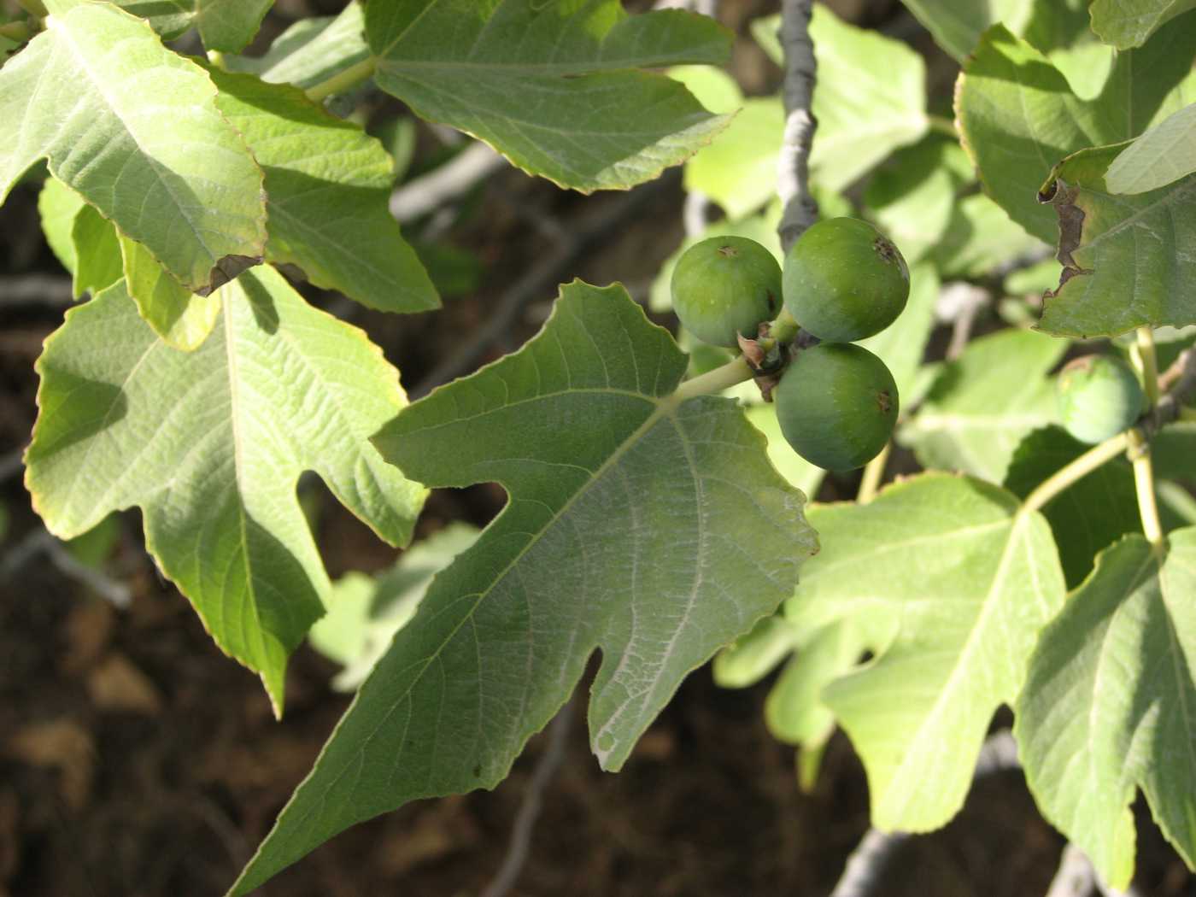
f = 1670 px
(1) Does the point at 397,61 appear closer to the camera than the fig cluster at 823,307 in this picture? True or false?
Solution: False.
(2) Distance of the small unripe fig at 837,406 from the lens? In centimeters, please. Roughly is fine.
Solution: Around 39 cm.
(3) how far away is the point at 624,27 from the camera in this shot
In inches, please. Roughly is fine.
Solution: Around 18 in.
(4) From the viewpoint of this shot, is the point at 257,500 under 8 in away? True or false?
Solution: False.
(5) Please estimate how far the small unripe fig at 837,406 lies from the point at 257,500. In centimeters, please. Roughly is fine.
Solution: Around 17 cm.
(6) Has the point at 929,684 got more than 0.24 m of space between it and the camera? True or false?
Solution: True.
